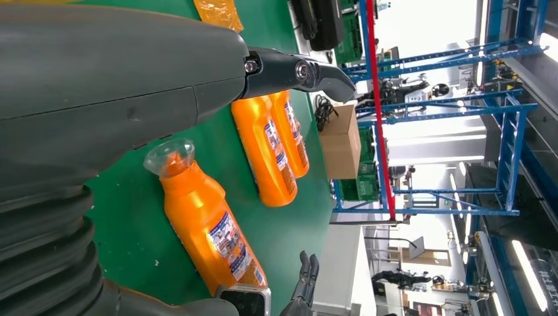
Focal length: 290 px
Which is at a greater distance from the camera, the spot at (237, 108) or the spot at (189, 223)?
the spot at (237, 108)
How far from the spot at (237, 108) is the spot at (189, 223), in cm?
23.9 cm
